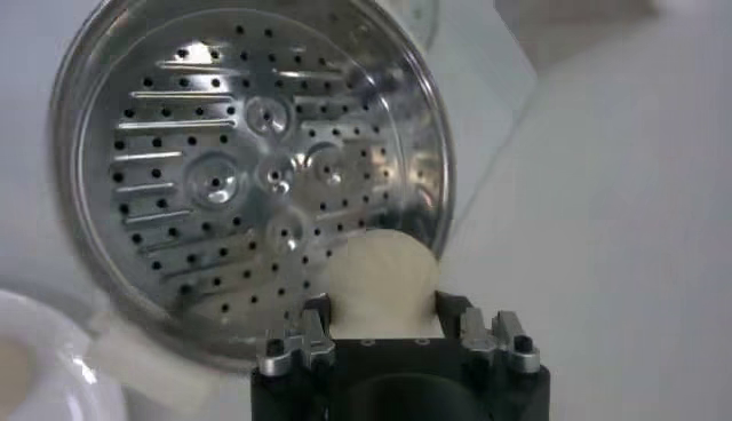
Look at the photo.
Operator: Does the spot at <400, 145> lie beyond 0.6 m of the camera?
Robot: Nope
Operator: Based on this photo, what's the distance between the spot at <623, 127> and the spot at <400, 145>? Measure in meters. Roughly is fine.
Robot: It comes to 0.37 m.
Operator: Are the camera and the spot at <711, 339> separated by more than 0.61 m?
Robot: Nope
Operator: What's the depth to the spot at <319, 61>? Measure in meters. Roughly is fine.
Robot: I'd say 0.36 m.
